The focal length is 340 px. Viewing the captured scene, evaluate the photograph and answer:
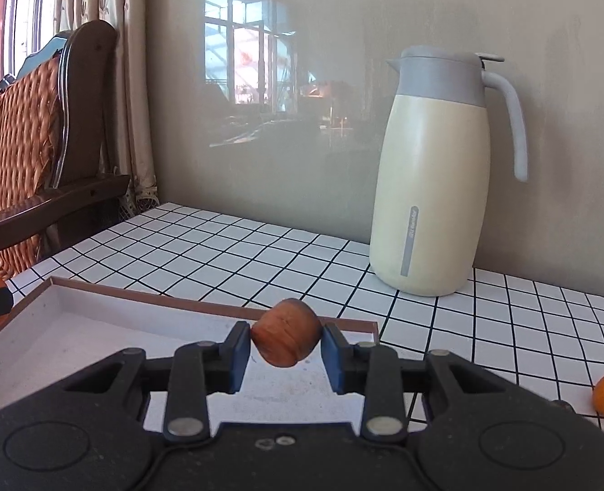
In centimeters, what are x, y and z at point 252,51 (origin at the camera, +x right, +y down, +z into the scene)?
(-7.9, -32.3, 49.5)

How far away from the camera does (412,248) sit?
34.9cm

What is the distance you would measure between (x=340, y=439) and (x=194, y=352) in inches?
2.03

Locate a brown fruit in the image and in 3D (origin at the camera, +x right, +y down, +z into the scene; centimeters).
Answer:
(286, 338), at (-0.6, 3.7, 13.1)

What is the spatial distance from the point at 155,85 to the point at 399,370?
71.9 cm

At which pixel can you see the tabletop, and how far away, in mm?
(499, 328), 315 mm

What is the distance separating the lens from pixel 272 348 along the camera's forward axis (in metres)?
0.13

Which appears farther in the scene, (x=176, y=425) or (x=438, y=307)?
(x=438, y=307)

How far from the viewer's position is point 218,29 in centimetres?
50.3

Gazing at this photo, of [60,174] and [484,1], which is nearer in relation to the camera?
[484,1]

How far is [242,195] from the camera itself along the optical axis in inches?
23.92

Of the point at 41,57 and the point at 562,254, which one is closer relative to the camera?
the point at 562,254

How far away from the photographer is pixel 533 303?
1.152 feet

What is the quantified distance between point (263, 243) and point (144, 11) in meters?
0.54

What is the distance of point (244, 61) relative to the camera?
50.9cm

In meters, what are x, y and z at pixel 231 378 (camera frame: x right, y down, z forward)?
(-0.020, 0.038, 0.091)

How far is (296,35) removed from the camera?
0.46m

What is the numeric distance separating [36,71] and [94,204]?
386 millimetres

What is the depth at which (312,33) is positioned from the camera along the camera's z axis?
0.45 m
